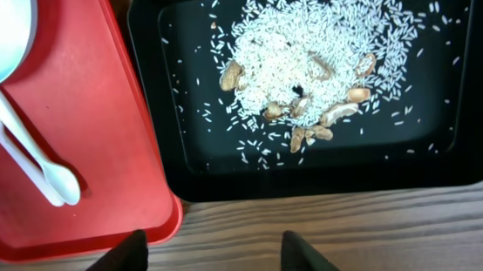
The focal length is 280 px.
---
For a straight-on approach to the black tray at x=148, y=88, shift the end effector 56 millimetres left and 12 millimetres up.
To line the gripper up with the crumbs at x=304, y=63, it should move 75 millimetres right and 31 millimetres up.
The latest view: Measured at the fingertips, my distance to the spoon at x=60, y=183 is 282 millimetres.
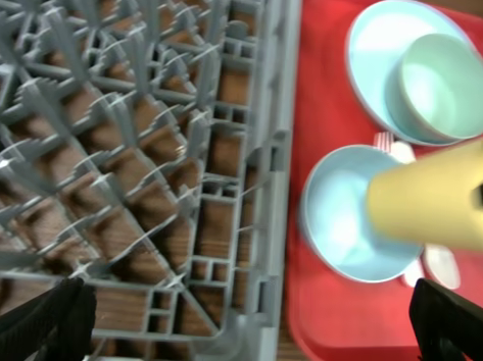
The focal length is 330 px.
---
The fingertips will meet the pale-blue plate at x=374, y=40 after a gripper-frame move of 143 millimetres right, 48 millimetres up and 352 millimetres forward.
